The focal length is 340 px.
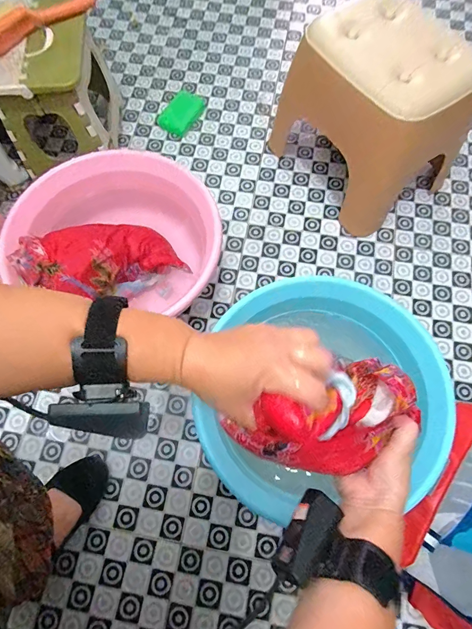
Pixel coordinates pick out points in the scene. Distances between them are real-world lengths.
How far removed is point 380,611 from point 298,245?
23.56 inches

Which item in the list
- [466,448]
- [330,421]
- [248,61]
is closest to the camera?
[330,421]

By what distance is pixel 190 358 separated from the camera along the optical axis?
25.2 centimetres

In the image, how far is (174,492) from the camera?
521 mm

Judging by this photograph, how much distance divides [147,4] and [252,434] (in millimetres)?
1235

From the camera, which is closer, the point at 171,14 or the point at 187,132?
the point at 187,132

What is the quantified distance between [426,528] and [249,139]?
2.693ft

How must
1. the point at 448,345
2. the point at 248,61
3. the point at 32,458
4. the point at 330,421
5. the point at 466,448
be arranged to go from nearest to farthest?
the point at 330,421, the point at 466,448, the point at 32,458, the point at 448,345, the point at 248,61

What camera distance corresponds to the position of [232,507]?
0.51 metres

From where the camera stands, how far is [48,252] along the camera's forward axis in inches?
20.74

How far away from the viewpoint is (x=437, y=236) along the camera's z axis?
71.1cm

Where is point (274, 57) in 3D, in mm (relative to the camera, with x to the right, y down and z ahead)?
(99, -650, 939)

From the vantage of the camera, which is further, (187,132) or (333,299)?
(187,132)

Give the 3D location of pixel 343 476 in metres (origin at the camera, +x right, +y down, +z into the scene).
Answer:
(0.108, 0.163, 0.320)

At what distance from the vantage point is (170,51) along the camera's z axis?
0.95m

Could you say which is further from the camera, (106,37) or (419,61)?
(106,37)

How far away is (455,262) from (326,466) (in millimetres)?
578

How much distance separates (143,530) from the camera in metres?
0.50

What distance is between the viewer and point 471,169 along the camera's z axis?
776 millimetres

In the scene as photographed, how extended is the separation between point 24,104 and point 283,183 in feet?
1.63

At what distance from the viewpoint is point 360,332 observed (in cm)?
54.4

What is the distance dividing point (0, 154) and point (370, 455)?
85.7 centimetres

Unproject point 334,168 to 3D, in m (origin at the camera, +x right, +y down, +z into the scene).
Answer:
(0.219, -0.319, 0.786)
